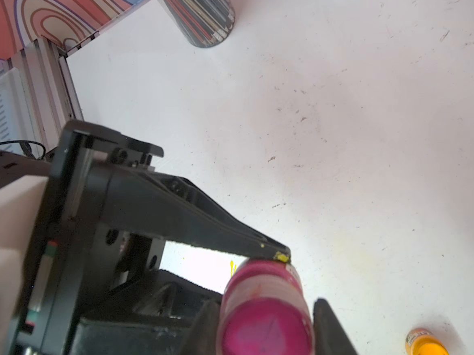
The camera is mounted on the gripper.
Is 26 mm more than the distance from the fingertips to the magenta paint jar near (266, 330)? Yes
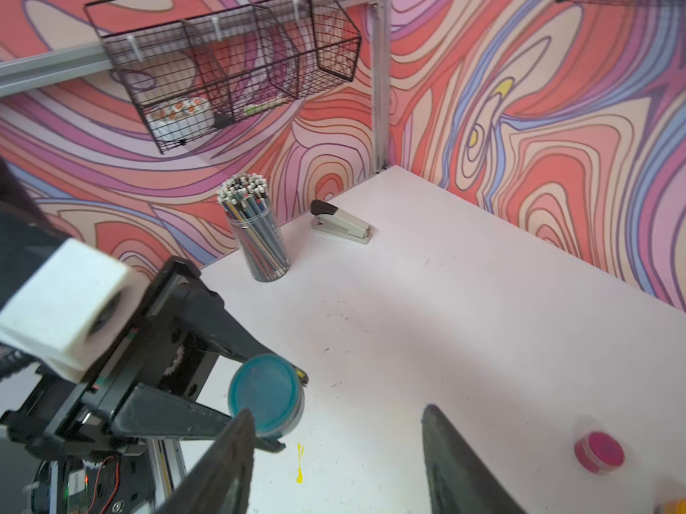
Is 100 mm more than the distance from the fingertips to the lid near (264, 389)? Yes
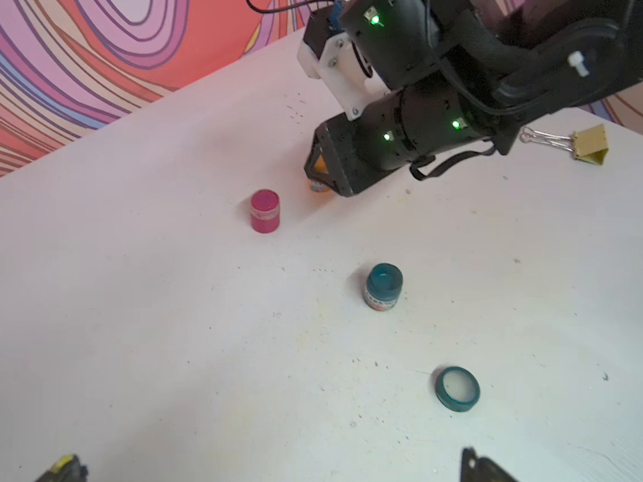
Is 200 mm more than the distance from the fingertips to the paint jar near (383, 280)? No
